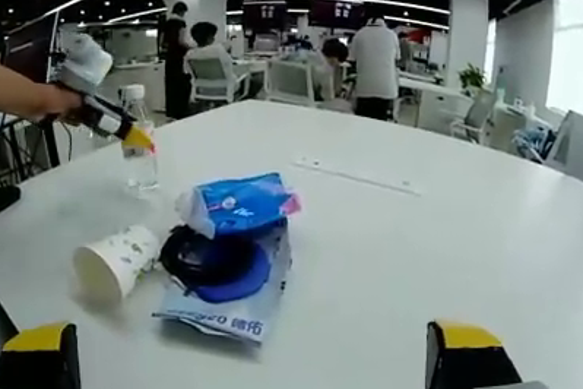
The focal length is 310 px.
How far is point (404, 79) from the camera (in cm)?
282.8
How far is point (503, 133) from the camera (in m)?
2.216
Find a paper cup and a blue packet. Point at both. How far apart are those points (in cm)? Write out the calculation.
Paper cup: at (108, 265), depth ≈ 26.6 cm
Blue packet: at (233, 206), depth ≈ 35.7 cm
Offset in the image plane ≈ 12.6 cm
Depth offset = 35.7 − 26.6 = 9.1 cm
Total distance = √(offset in the image plane² + depth offset²) = √(12.6² + 9.1²) = 15.5 cm
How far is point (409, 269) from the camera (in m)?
0.349
